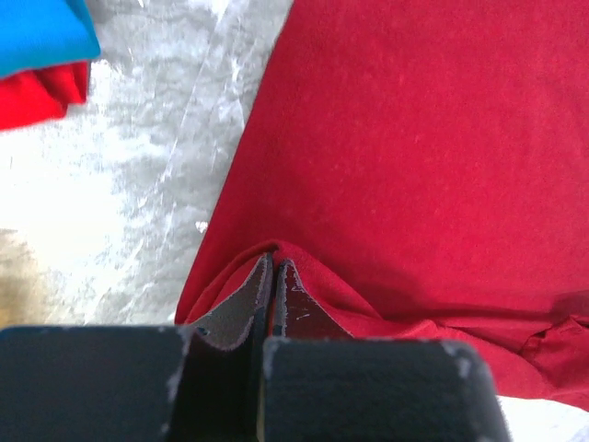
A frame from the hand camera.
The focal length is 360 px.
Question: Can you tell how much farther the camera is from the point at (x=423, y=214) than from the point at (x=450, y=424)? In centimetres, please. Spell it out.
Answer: Twenty-four centimetres

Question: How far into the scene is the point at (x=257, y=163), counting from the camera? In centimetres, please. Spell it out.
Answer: Twenty-one centimetres

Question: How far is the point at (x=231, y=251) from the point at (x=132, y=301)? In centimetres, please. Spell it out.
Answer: Seven centimetres

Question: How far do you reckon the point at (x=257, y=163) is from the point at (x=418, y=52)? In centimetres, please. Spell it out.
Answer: Twelve centimetres

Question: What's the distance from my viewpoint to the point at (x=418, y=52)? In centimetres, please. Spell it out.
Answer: Twenty-two centimetres

